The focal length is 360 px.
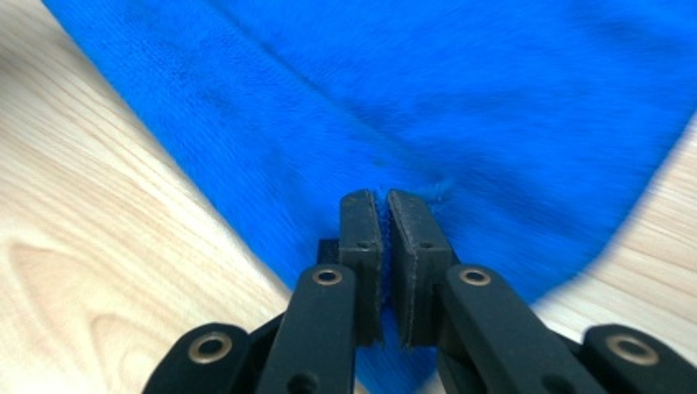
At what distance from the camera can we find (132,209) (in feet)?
0.50

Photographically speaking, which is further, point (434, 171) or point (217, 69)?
point (217, 69)

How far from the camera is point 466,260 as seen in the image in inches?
3.95

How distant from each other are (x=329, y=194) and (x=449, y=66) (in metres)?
0.08

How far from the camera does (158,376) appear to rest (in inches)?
1.97

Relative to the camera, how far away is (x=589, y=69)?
140 millimetres

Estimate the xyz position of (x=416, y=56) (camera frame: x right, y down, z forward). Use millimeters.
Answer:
(32, -65, 164)

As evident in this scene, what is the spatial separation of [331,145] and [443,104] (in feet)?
0.16

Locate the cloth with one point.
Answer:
(395, 91)

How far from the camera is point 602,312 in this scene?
110 mm

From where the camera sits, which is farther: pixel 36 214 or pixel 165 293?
pixel 36 214

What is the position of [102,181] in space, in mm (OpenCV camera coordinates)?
(-111, -8, 160)

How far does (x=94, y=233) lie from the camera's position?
0.488 ft

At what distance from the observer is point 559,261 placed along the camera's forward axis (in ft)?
0.32

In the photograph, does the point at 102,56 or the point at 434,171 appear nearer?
the point at 434,171

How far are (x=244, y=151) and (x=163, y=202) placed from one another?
0.04 metres

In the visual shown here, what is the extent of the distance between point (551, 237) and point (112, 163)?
0.592 feet

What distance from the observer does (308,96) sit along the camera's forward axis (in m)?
0.16
